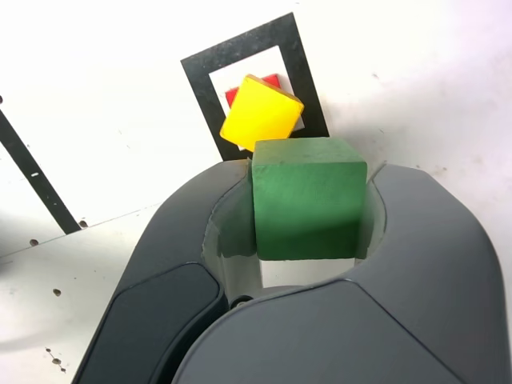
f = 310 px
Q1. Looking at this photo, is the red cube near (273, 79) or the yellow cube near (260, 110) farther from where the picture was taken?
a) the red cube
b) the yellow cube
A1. a) the red cube

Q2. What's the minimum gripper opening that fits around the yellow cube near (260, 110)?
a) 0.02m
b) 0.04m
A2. b) 0.04m

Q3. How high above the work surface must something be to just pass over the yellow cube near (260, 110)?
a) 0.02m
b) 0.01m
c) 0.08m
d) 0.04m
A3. c) 0.08m

